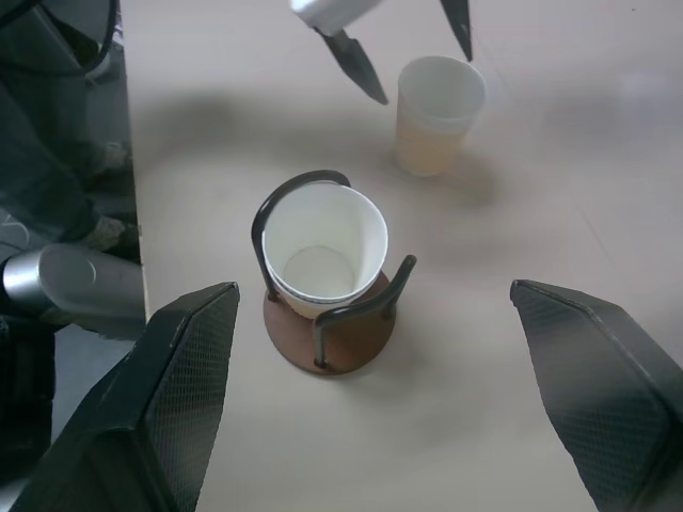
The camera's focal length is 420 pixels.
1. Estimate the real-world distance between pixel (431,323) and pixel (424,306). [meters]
0.015 meters.
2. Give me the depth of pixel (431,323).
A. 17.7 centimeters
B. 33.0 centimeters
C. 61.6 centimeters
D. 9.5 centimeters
B
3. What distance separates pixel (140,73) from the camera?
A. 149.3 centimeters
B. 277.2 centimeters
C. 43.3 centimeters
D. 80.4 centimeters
C
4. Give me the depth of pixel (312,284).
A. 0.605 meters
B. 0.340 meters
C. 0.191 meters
B
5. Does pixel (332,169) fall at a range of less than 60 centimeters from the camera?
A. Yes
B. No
A
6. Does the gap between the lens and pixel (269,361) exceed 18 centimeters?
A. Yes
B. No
A
